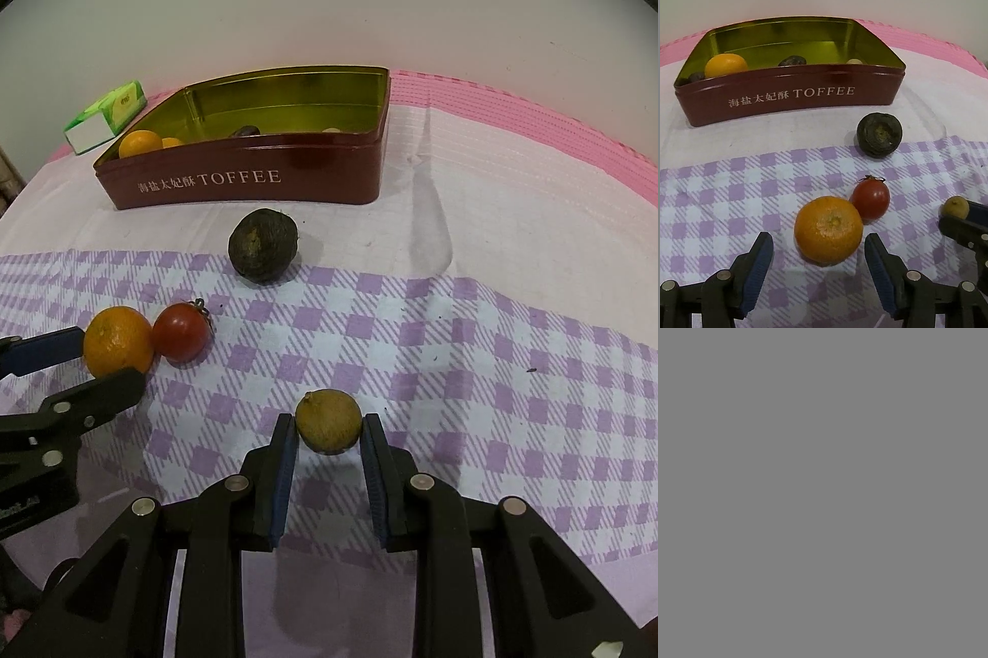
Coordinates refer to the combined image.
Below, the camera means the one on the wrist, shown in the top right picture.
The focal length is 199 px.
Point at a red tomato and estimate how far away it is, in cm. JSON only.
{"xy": [870, 199], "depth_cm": 12.8}
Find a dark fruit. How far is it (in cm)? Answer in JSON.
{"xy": [878, 134], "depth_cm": 15.6}
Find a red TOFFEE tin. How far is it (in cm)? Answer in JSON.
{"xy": [791, 96], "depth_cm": 17.3}
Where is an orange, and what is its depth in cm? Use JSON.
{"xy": [828, 229], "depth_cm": 10.8}
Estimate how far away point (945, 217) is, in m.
0.14
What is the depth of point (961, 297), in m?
0.05
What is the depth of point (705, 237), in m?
0.13
